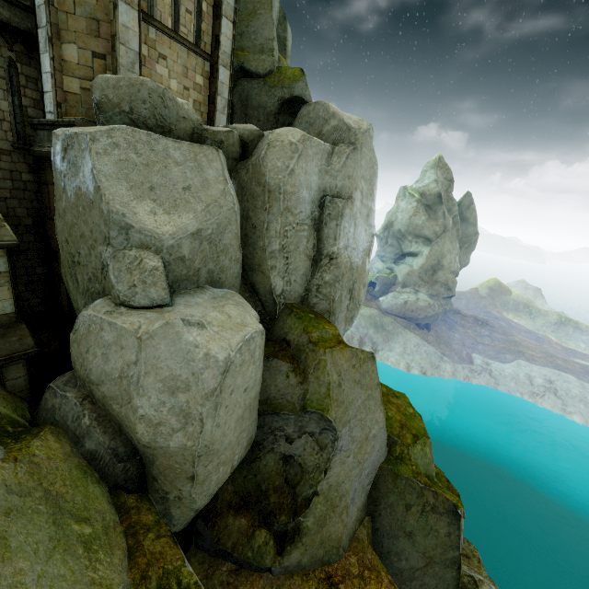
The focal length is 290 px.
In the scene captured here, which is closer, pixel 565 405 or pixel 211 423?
pixel 211 423

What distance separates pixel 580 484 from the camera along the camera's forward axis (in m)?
30.4

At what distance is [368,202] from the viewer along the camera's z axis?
15.0 meters

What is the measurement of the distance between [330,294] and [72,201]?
949cm

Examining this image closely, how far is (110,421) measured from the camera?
24.0 ft

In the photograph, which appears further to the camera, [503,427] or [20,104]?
[503,427]

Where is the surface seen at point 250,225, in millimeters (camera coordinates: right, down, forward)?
(-1635, -2599, 11016)

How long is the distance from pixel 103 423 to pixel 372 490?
997 cm

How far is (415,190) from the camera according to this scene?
185 feet

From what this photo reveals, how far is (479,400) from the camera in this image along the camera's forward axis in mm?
40594

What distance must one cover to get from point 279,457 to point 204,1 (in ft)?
57.4

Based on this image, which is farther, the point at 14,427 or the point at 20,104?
the point at 20,104

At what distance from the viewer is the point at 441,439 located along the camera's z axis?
36406mm

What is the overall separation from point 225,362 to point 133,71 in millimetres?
9987

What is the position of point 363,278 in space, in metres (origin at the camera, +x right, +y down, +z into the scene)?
(3.66, -0.86, 15.71)

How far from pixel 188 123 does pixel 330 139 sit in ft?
22.5

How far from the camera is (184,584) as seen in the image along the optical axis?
6020 millimetres

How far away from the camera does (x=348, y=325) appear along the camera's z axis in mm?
15438

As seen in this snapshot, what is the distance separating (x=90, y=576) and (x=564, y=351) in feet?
240

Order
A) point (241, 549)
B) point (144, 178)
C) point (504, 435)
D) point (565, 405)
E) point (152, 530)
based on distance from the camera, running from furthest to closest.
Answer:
1. point (565, 405)
2. point (504, 435)
3. point (241, 549)
4. point (144, 178)
5. point (152, 530)

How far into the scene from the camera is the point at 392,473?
1170cm

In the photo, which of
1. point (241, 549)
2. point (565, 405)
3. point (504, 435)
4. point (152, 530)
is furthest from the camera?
point (565, 405)

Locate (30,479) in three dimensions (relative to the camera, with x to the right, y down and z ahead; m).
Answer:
(-4.81, 3.36, 5.37)
